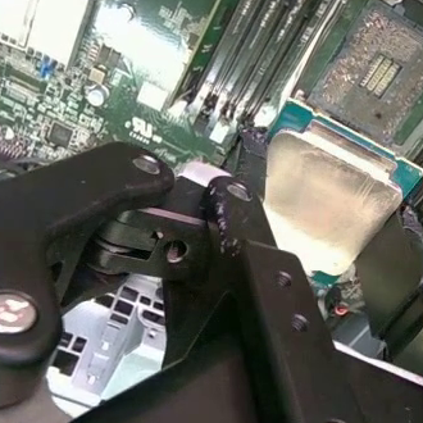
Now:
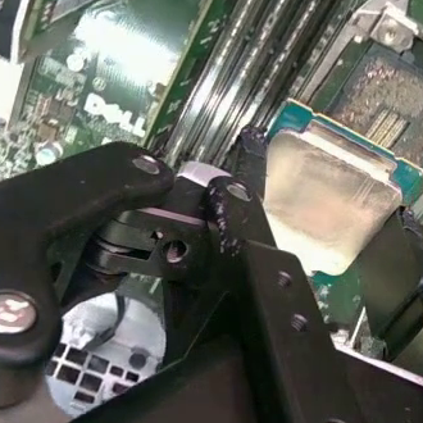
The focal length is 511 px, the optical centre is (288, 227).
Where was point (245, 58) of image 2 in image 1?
[265, 10]
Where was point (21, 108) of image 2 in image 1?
[76, 54]
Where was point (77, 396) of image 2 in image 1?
[113, 317]
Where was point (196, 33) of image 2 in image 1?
out of view
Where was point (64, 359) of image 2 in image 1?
hidden
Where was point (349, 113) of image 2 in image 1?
[350, 58]
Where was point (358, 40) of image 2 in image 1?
out of view
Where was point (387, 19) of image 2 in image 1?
out of view
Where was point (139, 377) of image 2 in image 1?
hidden
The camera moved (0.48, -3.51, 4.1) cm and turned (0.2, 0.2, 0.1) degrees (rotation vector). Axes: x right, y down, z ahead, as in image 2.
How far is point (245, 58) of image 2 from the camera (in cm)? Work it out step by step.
Match in image 1: (265, 10)
Lens distortion: small
Without the rotation = (265, 10) rotated by (-0.2, -0.2, -0.1) degrees = (263, 12)
Shift in y = 12 - 58 = -46 px
Pixels from centre = 12 - 227 = -215 px
Depth = (focal length * move down - pixels from centre * move ahead) / shift = (511 * (-3.51) - (-215) * 4.1) / (-46) = (-1793.61 - (-881.5)) / (-46) = -912.11 / (-46) = 19.8 cm
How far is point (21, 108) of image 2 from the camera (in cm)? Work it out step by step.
Match in image 1: (76, 54)
Lens distortion: small
Without the rotation = (76, 54) rotated by (-0.2, -0.2, -0.1) degrees = (74, 56)
Shift in x = 74 - 21 = 53 px
Pixels from centre = 74 - 288 = -214 px
Depth = (focal length * move right - pixels from centre * move ahead) / shift = (511 * 0.48 - (-214) * 4.1) / 53 = (245.28 - (-877.4)) / 53 = 1122.68 / 53 = 21.2 cm
